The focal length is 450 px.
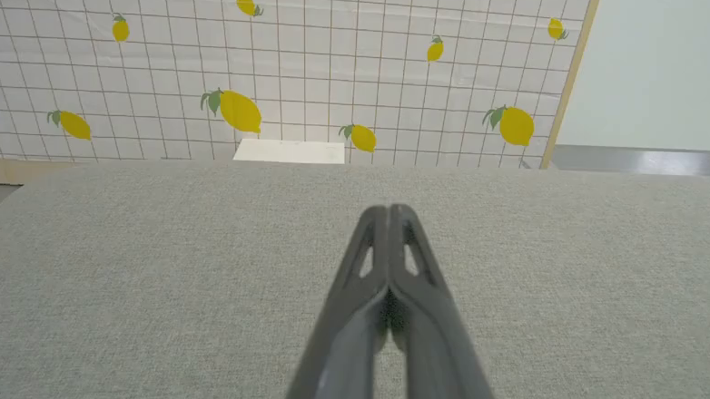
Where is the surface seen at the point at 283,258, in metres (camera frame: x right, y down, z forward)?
(-0.050, 0.042, 0.317)

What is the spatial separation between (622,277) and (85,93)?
0.977 m

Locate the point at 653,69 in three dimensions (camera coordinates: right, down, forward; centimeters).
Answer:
(74.6, -32.7, 106.0)

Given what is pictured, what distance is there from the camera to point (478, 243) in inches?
13.24

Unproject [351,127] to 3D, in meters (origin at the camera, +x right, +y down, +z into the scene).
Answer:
(-0.007, -0.157, 0.949)

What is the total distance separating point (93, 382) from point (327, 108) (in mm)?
750

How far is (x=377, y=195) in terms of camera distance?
0.393 m

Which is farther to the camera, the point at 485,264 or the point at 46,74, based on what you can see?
the point at 46,74

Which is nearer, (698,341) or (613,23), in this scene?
(698,341)

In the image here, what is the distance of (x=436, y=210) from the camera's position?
37.4 cm

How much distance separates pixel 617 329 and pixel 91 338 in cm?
31.4

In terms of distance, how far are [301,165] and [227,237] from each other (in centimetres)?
13.4

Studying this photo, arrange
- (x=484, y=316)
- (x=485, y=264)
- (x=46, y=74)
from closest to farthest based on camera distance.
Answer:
(x=484, y=316)
(x=485, y=264)
(x=46, y=74)

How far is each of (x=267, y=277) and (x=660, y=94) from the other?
121.1cm

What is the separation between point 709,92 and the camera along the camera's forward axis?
1.098 m

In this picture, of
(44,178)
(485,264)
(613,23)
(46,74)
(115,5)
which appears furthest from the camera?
(613,23)

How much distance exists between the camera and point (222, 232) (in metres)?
0.342

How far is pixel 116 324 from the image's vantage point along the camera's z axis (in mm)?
266

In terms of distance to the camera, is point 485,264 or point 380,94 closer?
point 485,264

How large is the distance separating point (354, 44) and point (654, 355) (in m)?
0.739

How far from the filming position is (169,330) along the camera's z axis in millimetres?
262

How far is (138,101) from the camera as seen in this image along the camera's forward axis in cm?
90.7

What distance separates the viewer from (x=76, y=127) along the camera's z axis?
3.077ft
